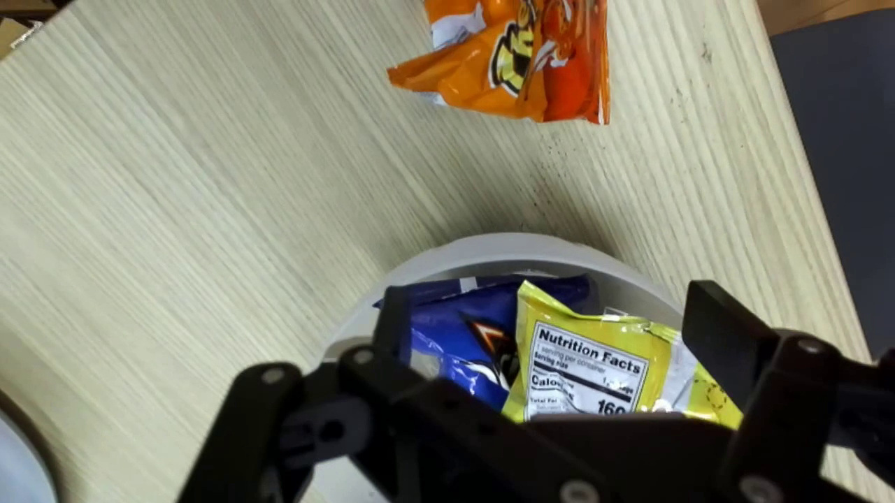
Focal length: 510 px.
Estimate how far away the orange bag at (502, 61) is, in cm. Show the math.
Actual size ~ 9.6 cm
Edge pixels: (406, 61), (607, 61)
Apparent size = 607 - 406 = 201 px
Depth = focal length * actual size / apparent size = 510 * 9.6 / 201 = 24.4 cm
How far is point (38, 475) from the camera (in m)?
0.363
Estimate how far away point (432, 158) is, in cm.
26.8
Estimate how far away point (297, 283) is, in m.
0.302
